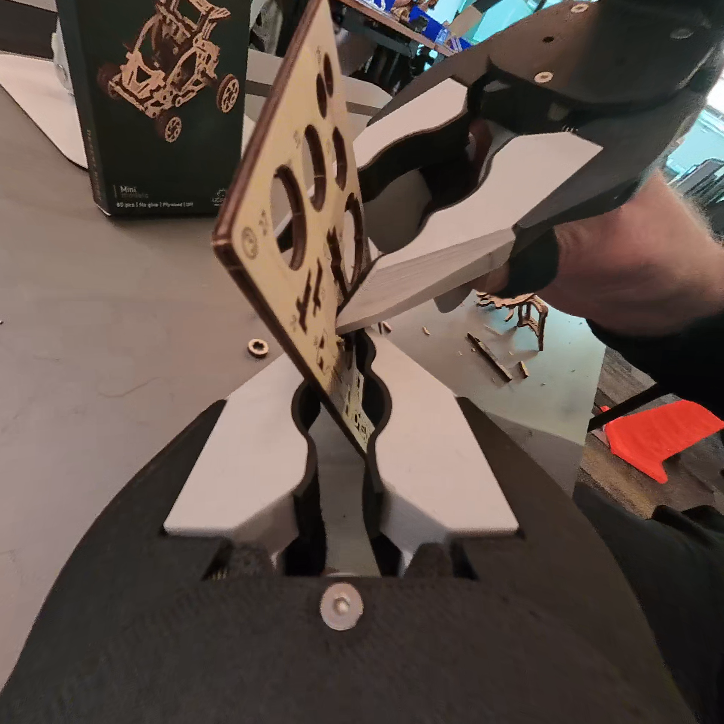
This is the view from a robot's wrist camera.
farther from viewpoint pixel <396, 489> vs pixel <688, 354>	pixel <688, 354>
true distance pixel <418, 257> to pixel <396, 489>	74 mm
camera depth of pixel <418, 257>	112 mm
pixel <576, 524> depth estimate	66 mm
